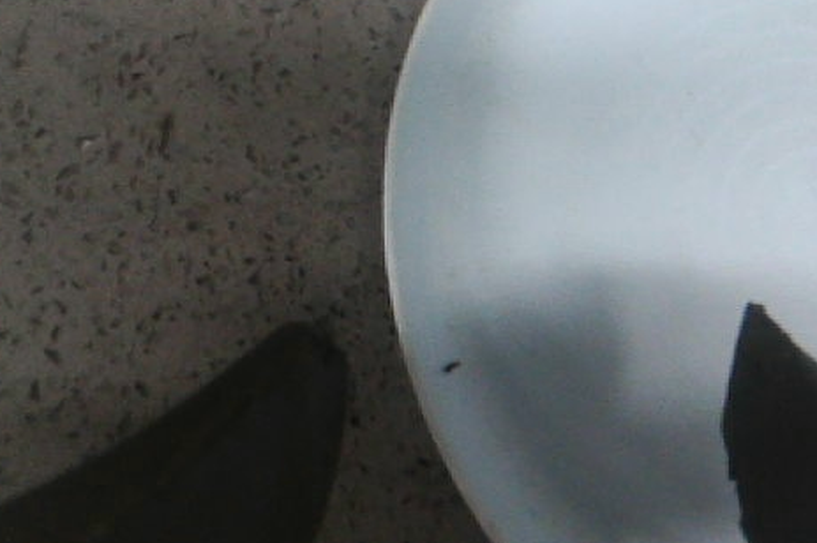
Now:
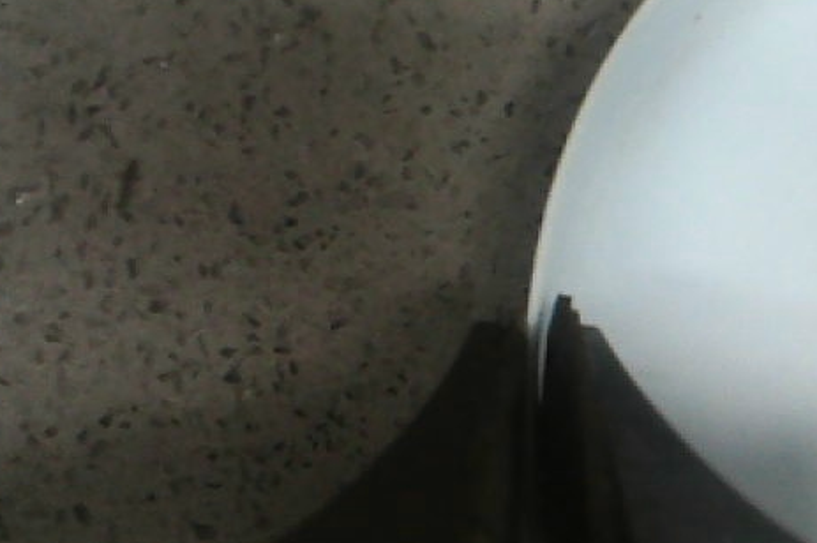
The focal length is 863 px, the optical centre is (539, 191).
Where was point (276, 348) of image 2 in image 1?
[286, 256]
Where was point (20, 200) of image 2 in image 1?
[84, 146]
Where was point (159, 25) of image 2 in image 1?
[187, 9]
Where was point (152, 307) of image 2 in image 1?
[188, 226]
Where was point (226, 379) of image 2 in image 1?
[248, 281]
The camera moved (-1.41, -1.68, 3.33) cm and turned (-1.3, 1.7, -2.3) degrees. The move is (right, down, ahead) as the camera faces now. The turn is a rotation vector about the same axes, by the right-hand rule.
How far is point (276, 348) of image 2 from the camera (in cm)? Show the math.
Same point in image 1: (286, 256)
Lens distortion: small
Without the rotation = (286, 256) rotated by (1.3, -1.7, 2.3) degrees = (256, 226)
Shift in y = 226 - 348 = -122 px
Pixels from centre = 226 - 191 = 35 px
Depth = (focal length * move down - pixels from centre * move ahead) / shift = (863 * (-1.68) - 35 * 3.33) / (-122) = (-1449.84 - 116.55) / (-122) = -1566.39 / (-122) = 12.8 cm
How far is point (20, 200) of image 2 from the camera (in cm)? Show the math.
Same point in image 1: (84, 146)
Lens distortion: small
Without the rotation = (84, 146) rotated by (1.3, -1.7, 2.3) degrees = (53, 106)
Shift in y = 106 - 200 = -94 px
Pixels from centre = 106 - 191 = -85 px
Depth = (focal length * move down - pixels from centre * move ahead) / shift = (863 * (-1.68) - (-85) * 3.33) / (-94) = (-1449.84 - (-283.05)) / (-94) = -1166.79 / (-94) = 12.4 cm
